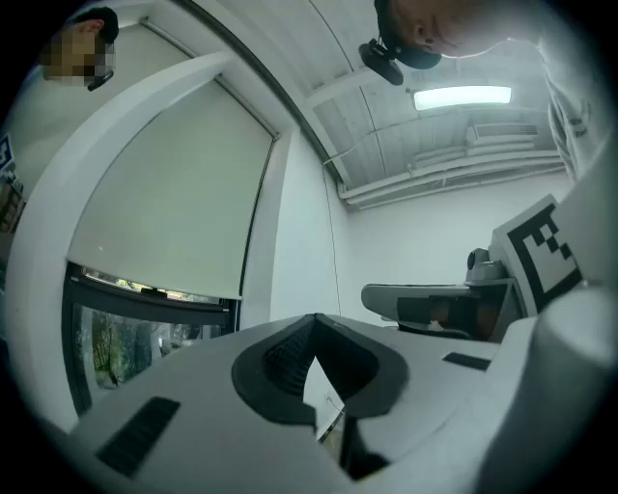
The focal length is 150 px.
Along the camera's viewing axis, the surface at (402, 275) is 1.606 m out.
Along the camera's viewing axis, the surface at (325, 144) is 1.331 m out.
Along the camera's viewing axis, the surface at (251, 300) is 0.644 m out.
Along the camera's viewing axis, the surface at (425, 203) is 1.692 m out.
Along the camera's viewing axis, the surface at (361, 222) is 2.106 m out.
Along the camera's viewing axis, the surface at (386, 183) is 1.593 m out.
